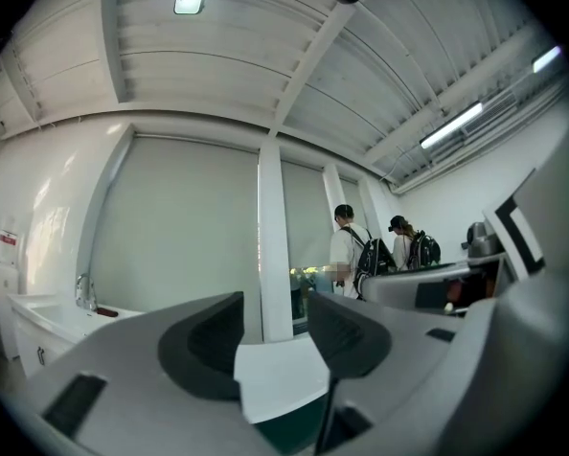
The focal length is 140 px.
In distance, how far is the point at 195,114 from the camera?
45.09 inches

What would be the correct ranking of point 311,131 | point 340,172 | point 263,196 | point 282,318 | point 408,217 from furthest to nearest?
1. point 408,217
2. point 340,172
3. point 311,131
4. point 263,196
5. point 282,318

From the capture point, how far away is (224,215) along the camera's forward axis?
1251 millimetres

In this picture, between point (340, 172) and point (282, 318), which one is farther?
point (340, 172)

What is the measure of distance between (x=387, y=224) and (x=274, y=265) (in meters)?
2.036

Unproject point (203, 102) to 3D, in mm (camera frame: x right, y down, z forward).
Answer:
(-815, -1273, 1043)

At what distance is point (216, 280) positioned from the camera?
3.539 feet

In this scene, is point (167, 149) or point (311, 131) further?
point (311, 131)

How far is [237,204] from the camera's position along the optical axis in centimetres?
133.2

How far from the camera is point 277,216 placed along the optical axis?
4.355 feet

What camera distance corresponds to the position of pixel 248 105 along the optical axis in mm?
1236

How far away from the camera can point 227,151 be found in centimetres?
143.3

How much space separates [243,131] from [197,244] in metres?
1.273

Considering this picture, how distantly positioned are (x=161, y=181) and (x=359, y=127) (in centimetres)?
244.9

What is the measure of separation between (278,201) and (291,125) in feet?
3.251

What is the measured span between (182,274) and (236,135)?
1.472 metres

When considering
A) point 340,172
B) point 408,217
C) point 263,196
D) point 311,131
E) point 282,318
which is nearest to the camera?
point 282,318

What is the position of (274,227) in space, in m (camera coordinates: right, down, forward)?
(-0.090, -0.004, 1.287)

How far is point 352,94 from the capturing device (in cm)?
116.2

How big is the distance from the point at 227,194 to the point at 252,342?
1.374 m

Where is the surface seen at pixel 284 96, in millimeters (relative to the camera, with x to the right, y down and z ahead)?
(11, -1343, 1148)

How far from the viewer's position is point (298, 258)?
4.866 feet

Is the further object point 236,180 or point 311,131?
point 311,131
